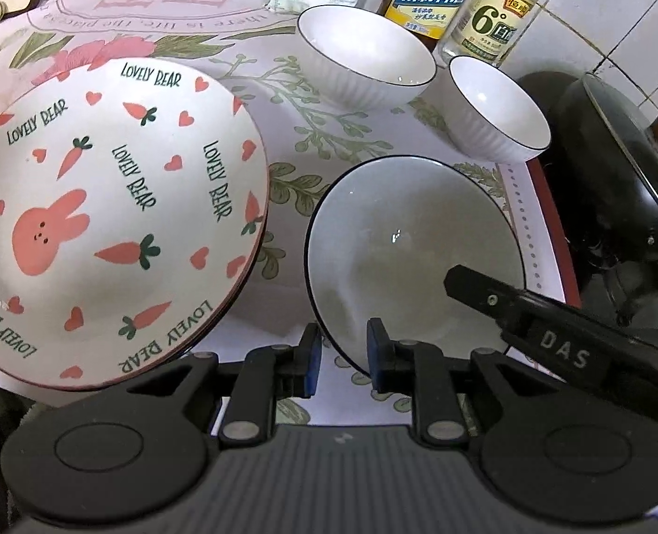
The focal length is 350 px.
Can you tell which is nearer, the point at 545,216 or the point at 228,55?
the point at 228,55

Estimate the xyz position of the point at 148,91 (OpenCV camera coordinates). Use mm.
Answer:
(-118, -111, 182)

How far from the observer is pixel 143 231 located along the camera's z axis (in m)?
0.16

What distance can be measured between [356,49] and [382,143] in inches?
3.92

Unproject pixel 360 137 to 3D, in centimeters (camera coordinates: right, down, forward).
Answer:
(2.4, -10.2, 26.2)

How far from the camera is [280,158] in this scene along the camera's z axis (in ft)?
0.76

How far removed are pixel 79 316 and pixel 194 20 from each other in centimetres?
30.9

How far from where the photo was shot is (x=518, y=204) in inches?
11.52

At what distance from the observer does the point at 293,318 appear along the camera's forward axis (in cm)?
19.2

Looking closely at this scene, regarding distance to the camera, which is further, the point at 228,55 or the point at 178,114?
the point at 228,55

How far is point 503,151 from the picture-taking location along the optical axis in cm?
24.9

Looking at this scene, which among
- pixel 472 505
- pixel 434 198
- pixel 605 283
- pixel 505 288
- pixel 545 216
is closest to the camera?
pixel 472 505

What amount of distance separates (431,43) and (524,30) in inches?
6.31

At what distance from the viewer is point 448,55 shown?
1.170 ft

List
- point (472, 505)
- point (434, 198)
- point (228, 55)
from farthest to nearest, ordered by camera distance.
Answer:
1. point (228, 55)
2. point (434, 198)
3. point (472, 505)

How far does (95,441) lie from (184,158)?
6.70 inches

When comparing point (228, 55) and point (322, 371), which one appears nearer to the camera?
point (322, 371)

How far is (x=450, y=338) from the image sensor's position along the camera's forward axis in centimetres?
17.9

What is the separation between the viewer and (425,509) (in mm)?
42

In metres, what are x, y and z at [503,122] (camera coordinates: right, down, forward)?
(0.175, -0.144, 0.297)

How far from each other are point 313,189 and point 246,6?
264mm

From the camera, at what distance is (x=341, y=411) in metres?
0.18

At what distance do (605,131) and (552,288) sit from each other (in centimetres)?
17.7
